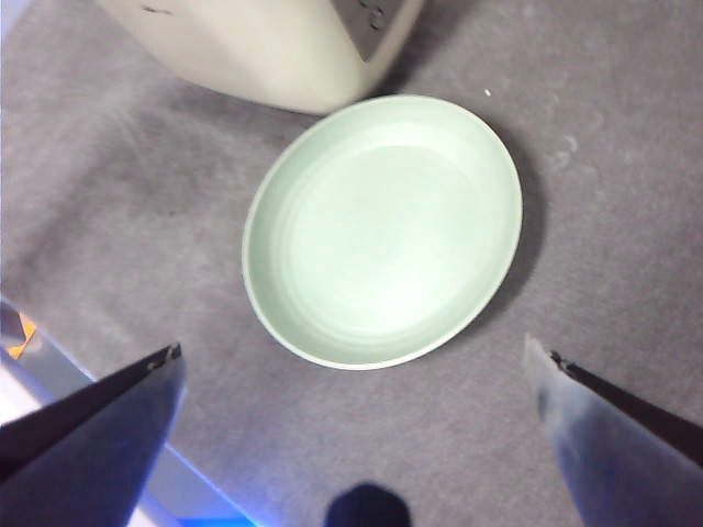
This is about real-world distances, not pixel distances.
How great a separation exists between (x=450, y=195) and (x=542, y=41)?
0.13 m

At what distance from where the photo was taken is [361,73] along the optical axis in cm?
35.9

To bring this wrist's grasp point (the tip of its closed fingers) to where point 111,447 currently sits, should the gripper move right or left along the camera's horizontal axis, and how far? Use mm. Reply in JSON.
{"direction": "left", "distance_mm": 45}

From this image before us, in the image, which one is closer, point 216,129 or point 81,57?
point 216,129

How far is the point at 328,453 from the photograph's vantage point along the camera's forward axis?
1.034 ft

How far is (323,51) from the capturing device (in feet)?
1.08

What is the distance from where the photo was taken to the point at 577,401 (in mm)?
104

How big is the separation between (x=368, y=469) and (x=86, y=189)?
1.300 ft

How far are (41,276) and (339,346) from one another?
0.33m

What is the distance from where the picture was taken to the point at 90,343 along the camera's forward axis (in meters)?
0.43

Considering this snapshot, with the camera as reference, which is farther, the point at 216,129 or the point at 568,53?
the point at 216,129

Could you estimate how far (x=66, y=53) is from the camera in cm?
60.6

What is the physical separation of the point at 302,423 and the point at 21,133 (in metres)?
0.51

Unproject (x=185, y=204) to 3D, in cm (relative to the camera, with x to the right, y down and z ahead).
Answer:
(-15.5, -5.1, 44.0)

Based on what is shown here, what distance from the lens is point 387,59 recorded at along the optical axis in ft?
1.22

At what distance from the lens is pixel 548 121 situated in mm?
333

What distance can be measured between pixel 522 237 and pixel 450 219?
1.88 inches

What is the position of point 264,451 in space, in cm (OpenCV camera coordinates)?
(-6.4, 12.7, 33.3)

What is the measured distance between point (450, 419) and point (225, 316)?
0.19 meters

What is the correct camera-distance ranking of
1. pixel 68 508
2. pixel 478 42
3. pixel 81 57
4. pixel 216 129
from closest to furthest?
pixel 68 508 → pixel 478 42 → pixel 216 129 → pixel 81 57

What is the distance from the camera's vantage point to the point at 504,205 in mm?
308

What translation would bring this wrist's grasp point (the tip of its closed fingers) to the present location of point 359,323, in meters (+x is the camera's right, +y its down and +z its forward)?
(0.000, 0.016, 0.203)

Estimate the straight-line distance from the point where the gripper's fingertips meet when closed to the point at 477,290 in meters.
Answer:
0.18

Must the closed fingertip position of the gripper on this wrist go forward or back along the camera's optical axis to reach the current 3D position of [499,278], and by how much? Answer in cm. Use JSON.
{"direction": "forward", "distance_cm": 15.1}

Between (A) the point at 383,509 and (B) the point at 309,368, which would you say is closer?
(A) the point at 383,509

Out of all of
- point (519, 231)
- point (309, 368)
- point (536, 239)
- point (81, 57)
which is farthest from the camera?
point (81, 57)

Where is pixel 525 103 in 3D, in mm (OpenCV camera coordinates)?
(115, -110, 345)
